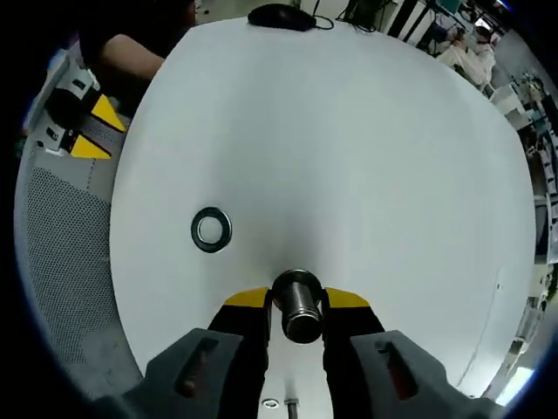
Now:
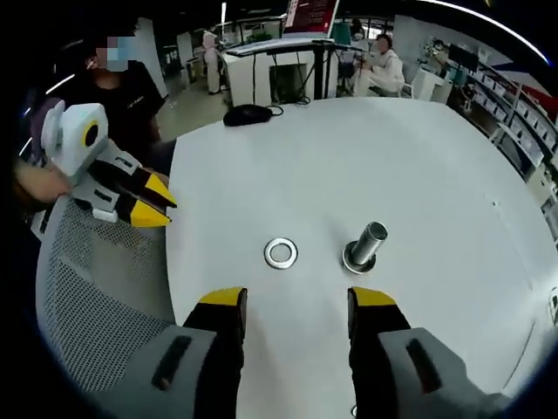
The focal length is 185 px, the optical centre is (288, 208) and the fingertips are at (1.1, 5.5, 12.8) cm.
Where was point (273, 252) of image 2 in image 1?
[203, 225]
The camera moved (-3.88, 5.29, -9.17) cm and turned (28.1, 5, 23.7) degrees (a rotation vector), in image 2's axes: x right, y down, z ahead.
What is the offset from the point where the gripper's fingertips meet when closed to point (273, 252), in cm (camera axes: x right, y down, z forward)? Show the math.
Match in image 1: (203, 225)
Lens distortion: small
Without the rotation = (203, 225) rotated by (-28.1, -5, -23.7) degrees = (199, 383)
Parallax in y = 383 - 252 = 131 px
Pixels from centre = 383 - 208 = 175 px
Depth = (focal length × move down - pixels from centre × move ahead) / parallax = (185 × 5.29 - 175 × (-9.17)) / 131 = (978.65 - (-1604.75)) / 131 = 2583.4 / 131 = 19.7 cm
Right of the camera = (x - centre x) × depth / focal length = (273 - 288) × 19.7 / 185 = -1.6 cm
Down from the camera = (y - centre y) × depth / focal length = (252 - 208) × 19.7 / 185 = 4.7 cm
From the fingertips = (right, down, depth) - fingertips = (-1.6, 4.7, 19.7) - (1.1, 5.5, 12.8) = (-2.7, -0.8, 6.9) cm
If I closed now, would that point be between the fingertips? no
